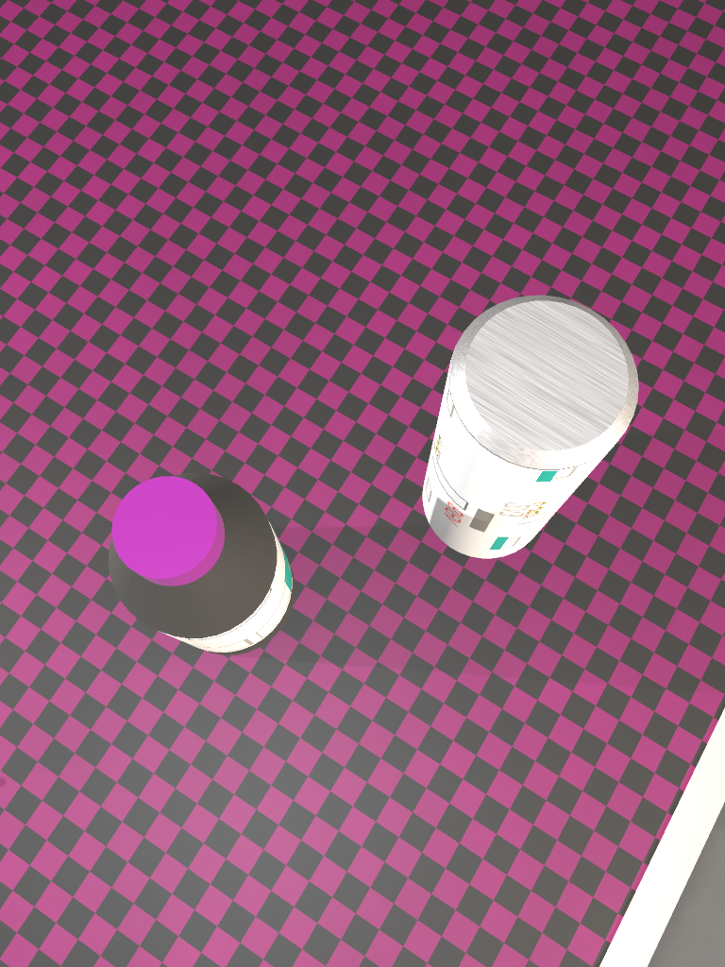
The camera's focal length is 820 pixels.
depth of the can at x=524, y=420 22.3 centimeters
I need the depth offset of the spot at pixel x=511, y=517 relative to the bottle at x=200, y=563, please. 4.3 centimeters
which of the spot at pixel x=458, y=364 and the spot at pixel x=581, y=156 does the camera see from farther away the spot at pixel x=581, y=156
